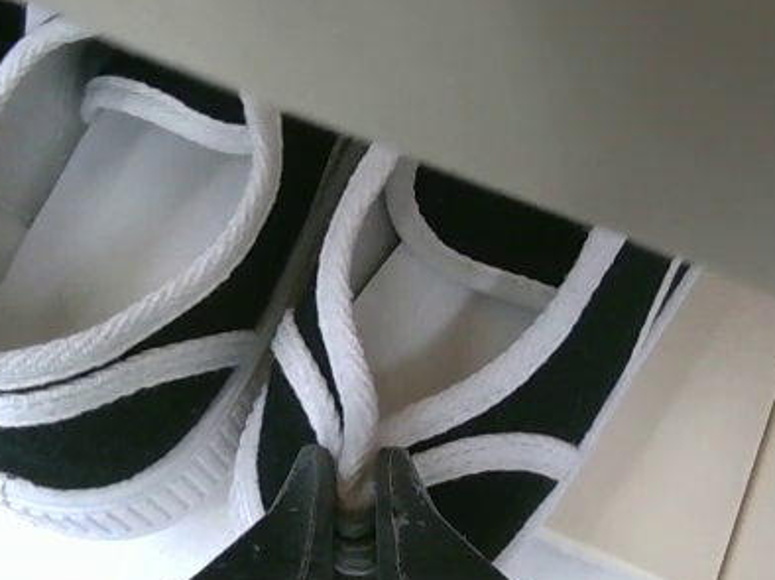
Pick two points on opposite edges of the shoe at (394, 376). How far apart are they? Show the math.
True size ≈ 7.2 cm
Edge pixels: (281, 321), (578, 466)
Apparent size = √((578 − 281)² + (466 − 321)²) = 331 px
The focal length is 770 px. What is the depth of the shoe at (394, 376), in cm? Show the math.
Distance = focal length × true size ÷ apparent size = 770 × 7.2 ÷ 331 = 16.7 cm
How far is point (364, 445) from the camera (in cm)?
14.2
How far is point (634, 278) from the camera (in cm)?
16.4
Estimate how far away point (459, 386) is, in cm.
15.9
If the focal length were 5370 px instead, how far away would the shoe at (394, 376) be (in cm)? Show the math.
Distance = focal length × true size ÷ apparent size = 5370 × 7.2 ÷ 331 = 116.8 cm
